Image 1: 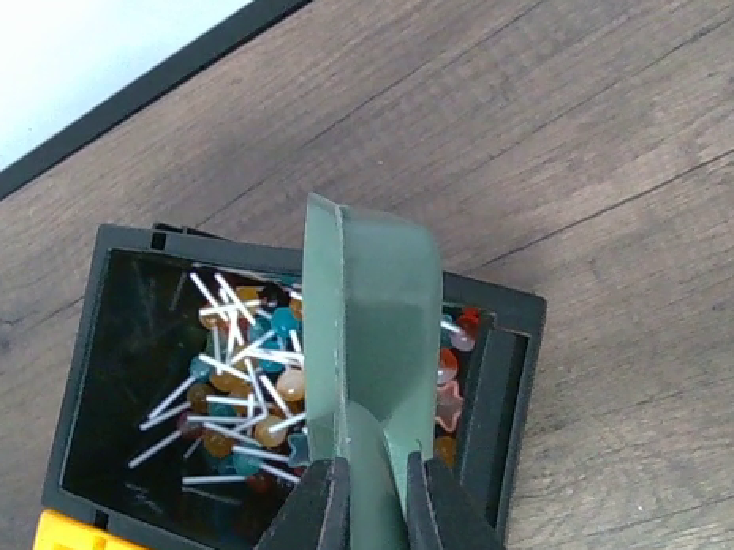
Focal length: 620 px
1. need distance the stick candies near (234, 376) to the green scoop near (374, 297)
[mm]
184
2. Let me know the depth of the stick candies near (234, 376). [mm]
290
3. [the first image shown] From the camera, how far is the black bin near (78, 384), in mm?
251
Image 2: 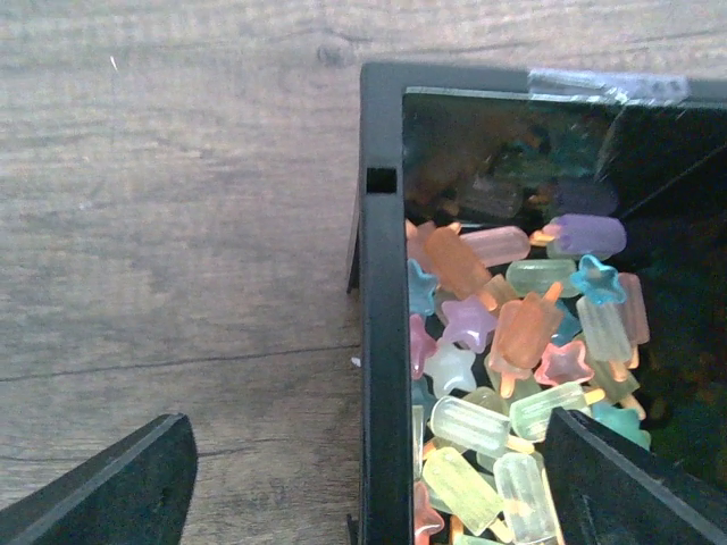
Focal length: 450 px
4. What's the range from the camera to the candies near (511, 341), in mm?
160
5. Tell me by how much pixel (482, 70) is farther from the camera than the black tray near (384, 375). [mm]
22
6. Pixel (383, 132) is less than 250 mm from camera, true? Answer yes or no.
yes
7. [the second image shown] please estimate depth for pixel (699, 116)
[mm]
118
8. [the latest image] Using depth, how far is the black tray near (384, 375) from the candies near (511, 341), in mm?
85
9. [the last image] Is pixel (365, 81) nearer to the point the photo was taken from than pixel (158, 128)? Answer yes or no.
yes
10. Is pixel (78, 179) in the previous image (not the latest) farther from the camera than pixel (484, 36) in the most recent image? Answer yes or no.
yes
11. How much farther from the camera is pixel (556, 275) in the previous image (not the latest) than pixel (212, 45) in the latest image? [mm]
57
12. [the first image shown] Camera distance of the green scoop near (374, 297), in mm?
123
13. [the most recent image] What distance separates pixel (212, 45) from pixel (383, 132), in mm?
146
